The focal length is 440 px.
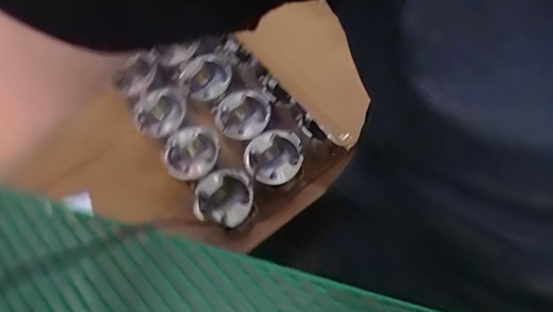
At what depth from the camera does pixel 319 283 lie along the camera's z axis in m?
0.292

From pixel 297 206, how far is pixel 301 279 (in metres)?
0.592

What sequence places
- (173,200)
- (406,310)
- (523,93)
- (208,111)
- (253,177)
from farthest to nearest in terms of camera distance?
(173,200) > (208,111) > (253,177) > (406,310) > (523,93)

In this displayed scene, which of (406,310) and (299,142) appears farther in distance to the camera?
(299,142)

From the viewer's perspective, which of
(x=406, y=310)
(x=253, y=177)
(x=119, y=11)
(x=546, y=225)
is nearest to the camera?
(x=119, y=11)

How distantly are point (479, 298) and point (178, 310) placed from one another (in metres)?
0.312

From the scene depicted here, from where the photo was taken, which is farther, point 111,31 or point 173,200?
point 173,200

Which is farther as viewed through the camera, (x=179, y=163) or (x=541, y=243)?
(x=179, y=163)

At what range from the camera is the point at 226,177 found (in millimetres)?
863

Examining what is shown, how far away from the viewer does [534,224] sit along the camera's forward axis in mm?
329

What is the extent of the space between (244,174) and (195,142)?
14.1cm

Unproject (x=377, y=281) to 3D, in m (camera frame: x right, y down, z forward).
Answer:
(0.106, 0.132, 0.463)

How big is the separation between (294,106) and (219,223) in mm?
288

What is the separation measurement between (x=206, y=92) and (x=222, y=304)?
0.716m

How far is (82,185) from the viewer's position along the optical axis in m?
0.781

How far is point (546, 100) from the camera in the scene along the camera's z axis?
0.664 feet

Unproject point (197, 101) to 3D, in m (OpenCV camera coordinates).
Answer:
(-0.171, -0.118, 0.953)

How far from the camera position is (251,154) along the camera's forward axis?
0.867 m

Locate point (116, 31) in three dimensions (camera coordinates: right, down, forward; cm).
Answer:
(-8.2, -6.4, 22.7)

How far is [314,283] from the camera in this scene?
11.52 inches

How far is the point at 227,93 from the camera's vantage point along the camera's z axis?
0.956 m

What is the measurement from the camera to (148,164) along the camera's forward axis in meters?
0.966

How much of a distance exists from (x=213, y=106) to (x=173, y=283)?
0.696 metres
